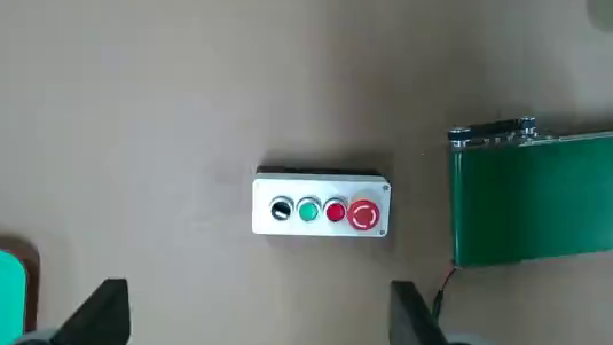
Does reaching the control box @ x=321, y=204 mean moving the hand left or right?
Right for the control box @ x=321, y=204.
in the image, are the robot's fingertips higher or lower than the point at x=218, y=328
The robot's fingertips are higher in the image.
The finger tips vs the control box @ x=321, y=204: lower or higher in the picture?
In the picture, the finger tips appear lower than the control box @ x=321, y=204.
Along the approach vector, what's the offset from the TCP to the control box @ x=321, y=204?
Something like 0.385 meters.
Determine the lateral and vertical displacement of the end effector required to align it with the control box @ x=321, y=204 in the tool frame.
Move 0.045 meters to the right and 0.073 meters down.
